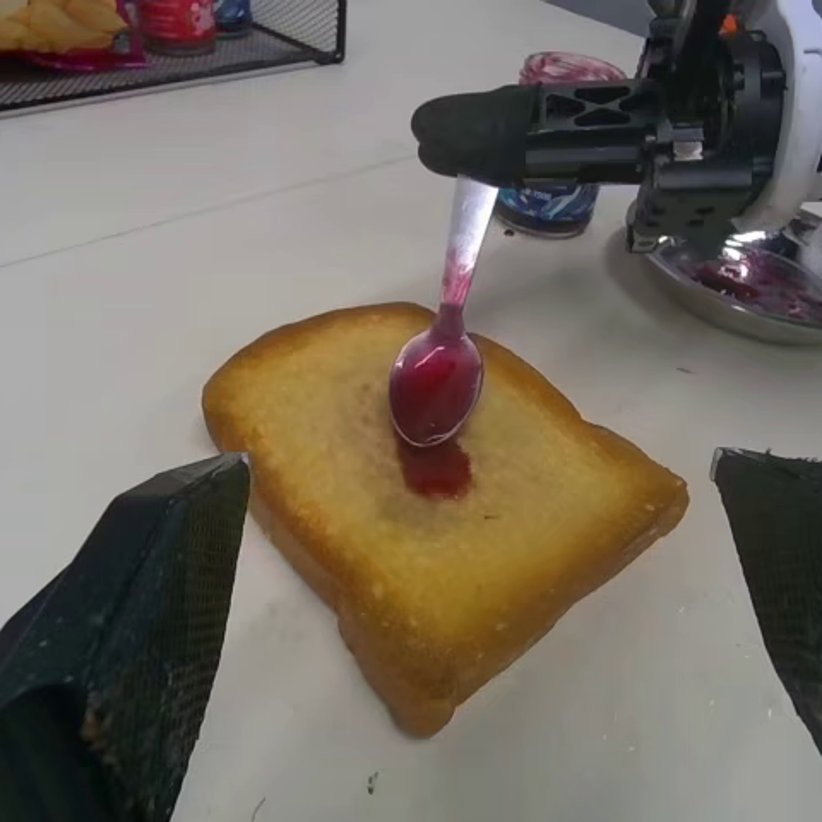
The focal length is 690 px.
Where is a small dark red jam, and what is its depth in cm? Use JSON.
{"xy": [435, 470], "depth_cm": 19.9}
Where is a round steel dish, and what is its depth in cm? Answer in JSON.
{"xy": [785, 281], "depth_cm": 35.8}
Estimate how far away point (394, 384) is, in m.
0.201
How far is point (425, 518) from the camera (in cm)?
18.6
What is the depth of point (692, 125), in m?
0.212
